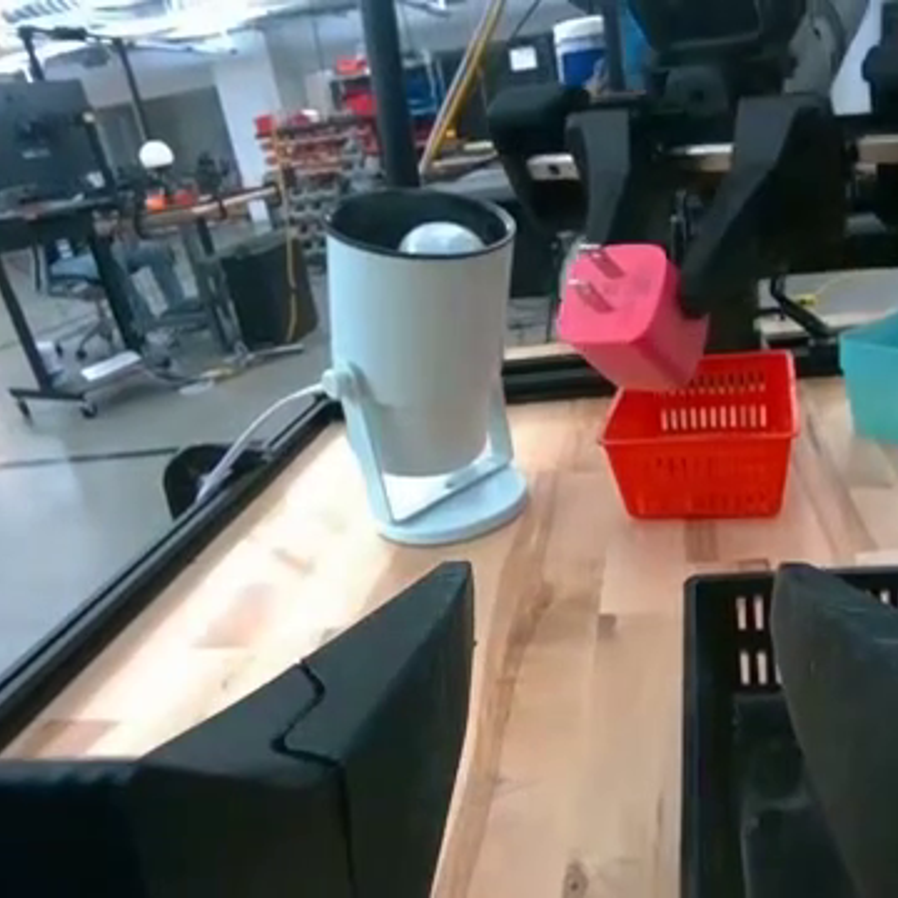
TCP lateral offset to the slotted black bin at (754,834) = 5.8 centimetres right
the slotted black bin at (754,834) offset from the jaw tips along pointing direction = 11.7 centimetres
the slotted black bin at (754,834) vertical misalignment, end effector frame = 15.9 centimetres down
